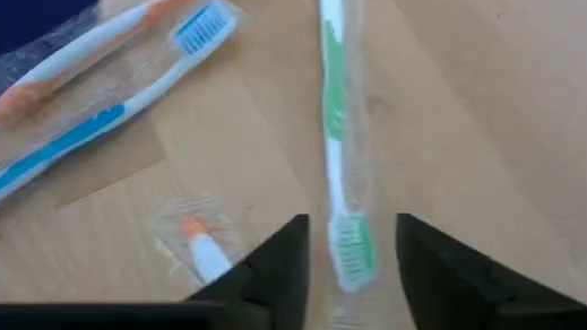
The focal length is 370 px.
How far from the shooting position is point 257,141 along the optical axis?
0.550 ft

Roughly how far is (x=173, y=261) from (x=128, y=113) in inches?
2.67

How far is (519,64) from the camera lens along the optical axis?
18.9 centimetres

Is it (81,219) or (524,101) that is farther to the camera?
(524,101)

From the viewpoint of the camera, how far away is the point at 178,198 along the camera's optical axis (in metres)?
0.16

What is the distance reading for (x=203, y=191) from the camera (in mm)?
159

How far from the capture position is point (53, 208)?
0.15 meters

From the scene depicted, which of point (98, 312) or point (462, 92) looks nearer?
point (98, 312)

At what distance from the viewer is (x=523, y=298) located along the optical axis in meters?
0.06

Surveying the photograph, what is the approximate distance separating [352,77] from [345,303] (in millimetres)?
106

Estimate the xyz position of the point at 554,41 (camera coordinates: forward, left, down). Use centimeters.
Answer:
(19.5, -14.7, -7.0)

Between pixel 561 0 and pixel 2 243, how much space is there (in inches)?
12.03

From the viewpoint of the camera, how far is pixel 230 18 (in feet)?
0.57

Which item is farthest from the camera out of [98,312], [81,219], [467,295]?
[81,219]

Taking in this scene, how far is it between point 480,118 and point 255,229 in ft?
0.40

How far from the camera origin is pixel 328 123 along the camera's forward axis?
17.1 cm

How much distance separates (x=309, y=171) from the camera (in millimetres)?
164

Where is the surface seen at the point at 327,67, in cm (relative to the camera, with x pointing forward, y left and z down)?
(18.0, -1.7, -4.8)

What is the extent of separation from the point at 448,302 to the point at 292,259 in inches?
1.27

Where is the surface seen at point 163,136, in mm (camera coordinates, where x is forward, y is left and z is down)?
(166, 58, -13)

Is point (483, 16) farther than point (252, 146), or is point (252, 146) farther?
point (483, 16)

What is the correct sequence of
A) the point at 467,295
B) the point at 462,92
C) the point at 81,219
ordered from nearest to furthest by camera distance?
the point at 467,295, the point at 81,219, the point at 462,92

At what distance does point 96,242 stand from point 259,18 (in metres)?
0.13
